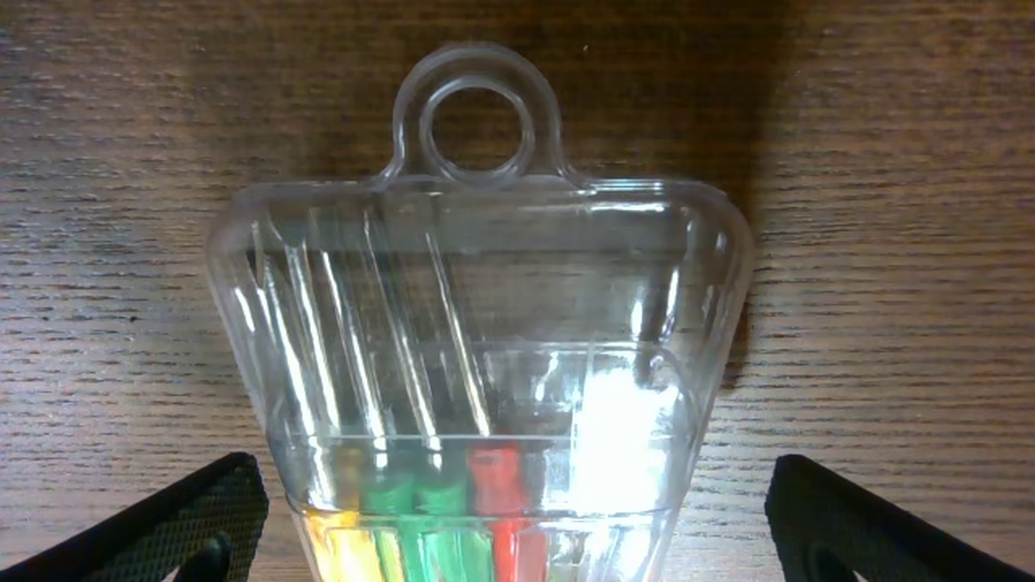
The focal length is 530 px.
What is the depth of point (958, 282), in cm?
9.3
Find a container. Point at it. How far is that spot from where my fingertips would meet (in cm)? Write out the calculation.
Where the fingertips would meet: pixel (511, 481), depth ≈ 9.5 cm
Container: pixel (479, 316), depth ≈ 9.1 cm
Ahead = object depth − fingertip depth = 9.1 − 9.5 = -0.4 cm
Right of the fingertips ≈ -0.6 cm
Down from the fingertips ≈ -3.0 cm
Distance = √(ahead² + right² + down²) = √((-0.4)² + (-0.6)² + (-3.0)²) = 3.1 cm
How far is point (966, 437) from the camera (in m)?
0.12
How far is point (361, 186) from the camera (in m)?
0.08
